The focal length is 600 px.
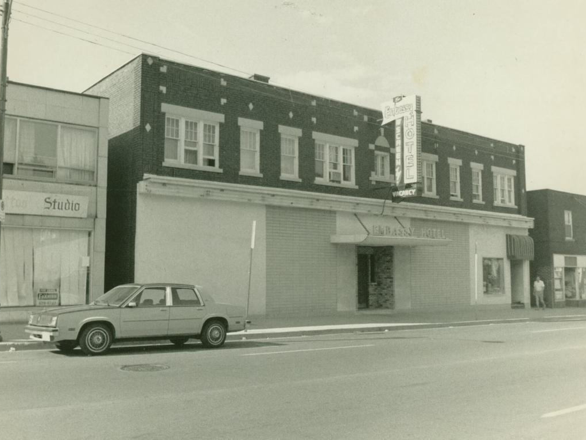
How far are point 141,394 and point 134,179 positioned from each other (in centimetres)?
1294

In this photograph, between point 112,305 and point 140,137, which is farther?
point 140,137

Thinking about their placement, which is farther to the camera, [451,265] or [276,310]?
[451,265]

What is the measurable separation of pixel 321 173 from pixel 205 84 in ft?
21.2

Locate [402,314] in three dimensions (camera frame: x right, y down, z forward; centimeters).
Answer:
(495, 429, 2726)

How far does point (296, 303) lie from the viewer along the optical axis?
2380cm

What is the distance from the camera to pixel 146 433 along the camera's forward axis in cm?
643

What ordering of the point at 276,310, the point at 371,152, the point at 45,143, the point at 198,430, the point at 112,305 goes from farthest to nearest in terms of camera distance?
the point at 371,152, the point at 276,310, the point at 45,143, the point at 112,305, the point at 198,430

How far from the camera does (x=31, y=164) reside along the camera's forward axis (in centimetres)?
1886

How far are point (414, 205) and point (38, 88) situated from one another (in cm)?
1717

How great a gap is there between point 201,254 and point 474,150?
1812 centimetres

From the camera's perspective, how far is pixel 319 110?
83.8 ft

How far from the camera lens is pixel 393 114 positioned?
2715 centimetres

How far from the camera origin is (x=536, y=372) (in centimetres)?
1044

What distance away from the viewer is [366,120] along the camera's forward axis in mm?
27424

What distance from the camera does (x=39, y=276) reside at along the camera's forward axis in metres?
18.7

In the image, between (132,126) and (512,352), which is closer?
(512,352)

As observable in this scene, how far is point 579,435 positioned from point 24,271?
16.7m

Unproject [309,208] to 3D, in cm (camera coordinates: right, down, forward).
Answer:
(68, -46, 2454)

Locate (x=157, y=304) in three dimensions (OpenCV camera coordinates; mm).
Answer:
(-3092, 1932, 13679)

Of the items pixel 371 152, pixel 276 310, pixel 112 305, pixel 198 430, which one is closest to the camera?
pixel 198 430

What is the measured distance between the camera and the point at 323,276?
2488cm

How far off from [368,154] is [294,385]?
19.2 meters
